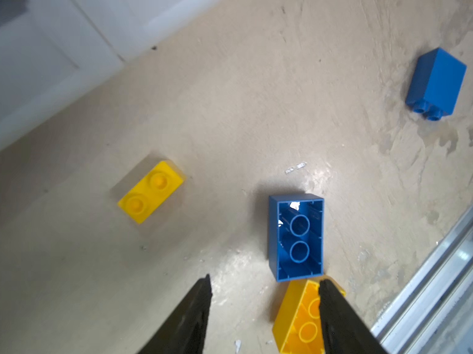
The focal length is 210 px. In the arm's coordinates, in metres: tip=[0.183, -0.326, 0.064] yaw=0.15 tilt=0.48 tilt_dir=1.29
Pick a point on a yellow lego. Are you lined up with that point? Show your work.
Yellow lego: at (154, 188)
Where the gripper would land: (249, 250)
Error right in the picture: about -0.052 m
Error up in the picture: about 0.044 m
Picture right, in the arm's axes = (cos(yaw), sin(yaw)) = (cos(0.15), sin(0.15)) = (0.989, 0.149)
Picture up, in the arm's axes = (-sin(yaw), cos(yaw)) = (-0.149, 0.989)
Move = error right * picture right + error up * picture up = -0.052 * (0.989, 0.149) + 0.044 * (-0.149, 0.989) = (-0.058, 0.036) m
Target = tip + move = (0.183, -0.326) + (-0.058, 0.036) = (0.125, -0.290) m
Length of the move = sqrt((-0.058)^2 + 0.036^2) = 0.068 m
Lined up (within 0.02 m)? 0.068 >= 0.02, so no
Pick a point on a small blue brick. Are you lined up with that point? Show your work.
Small blue brick: at (438, 75)
Where the gripper would land: (249, 250)
Error right in the picture: about 0.140 m
Error up in the picture: about 0.117 m
Picture right, in the arm's axes = (cos(yaw), sin(yaw)) = (cos(0.15), sin(0.15)) = (0.989, 0.149)
Picture up, in the arm's axes = (-sin(yaw), cos(yaw)) = (-0.149, 0.989)
Move = error right * picture right + error up * picture up = 0.140 * (0.989, 0.149) + 0.117 * (-0.149, 0.989) = (0.121, 0.137) m
Target = tip + move = (0.183, -0.326) + (0.121, 0.137) = (0.304, -0.189) m
Length of the move = sqrt(0.121^2 + 0.137^2) = 0.183 m
Lined up (within 0.02 m)? 0.183 >= 0.02, so no
